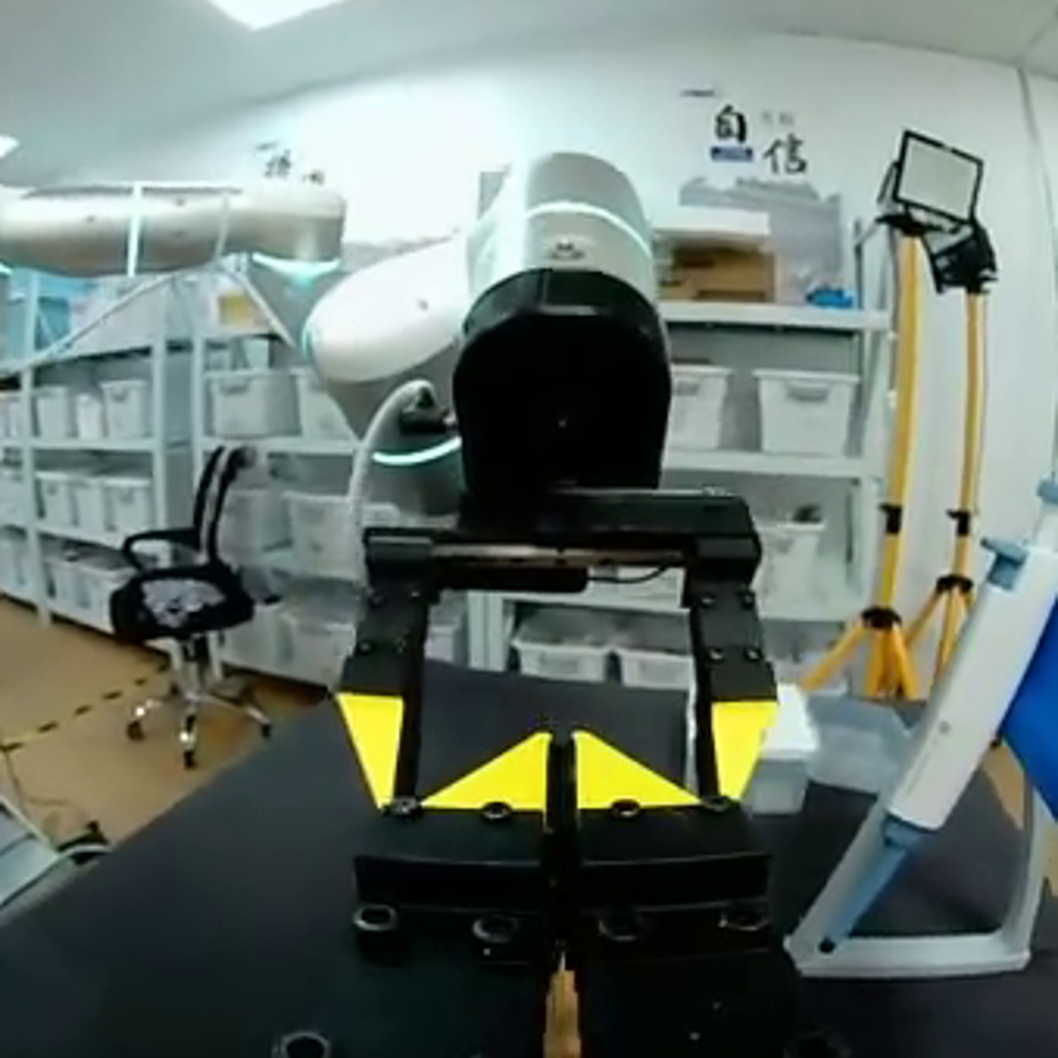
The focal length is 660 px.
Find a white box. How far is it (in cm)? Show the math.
Pixel: (806, 404)
Opposite edges: (806, 372), (806, 454)
Span in the image = 454 − 372 = 82 px
True span ≈ 22.7 cm
Depth = focal length × true span / span in the image = 660 × 22.7 / 82 = 182.7 cm
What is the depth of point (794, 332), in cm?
210.8
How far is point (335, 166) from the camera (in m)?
2.496
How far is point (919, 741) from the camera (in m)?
0.220
